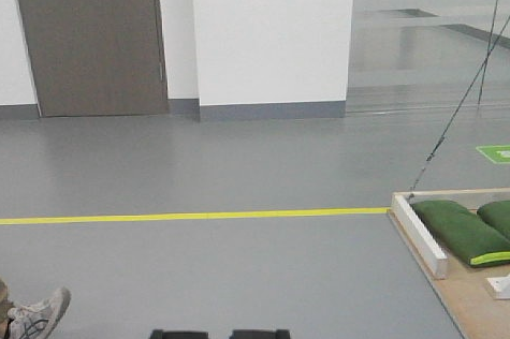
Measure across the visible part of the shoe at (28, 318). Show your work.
Actual size ≈ 11.6 cm
Endpoints: (13, 308), (48, 333)
Size in pixels = √((48 − 13)² + (333 − 308)²) = 43 px
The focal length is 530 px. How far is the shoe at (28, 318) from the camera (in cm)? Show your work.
Depth = focal length × actual size ÷ size in pixels = 530 × 11.6 ÷ 43 = 143.0 cm
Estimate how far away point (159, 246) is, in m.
2.05
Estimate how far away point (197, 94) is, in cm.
367.8
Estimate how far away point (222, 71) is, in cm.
336.9
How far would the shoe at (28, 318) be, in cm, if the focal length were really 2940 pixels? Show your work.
Depth = focal length × actual size ÷ size in pixels = 2940 × 11.6 ÷ 43 = 793.1 cm
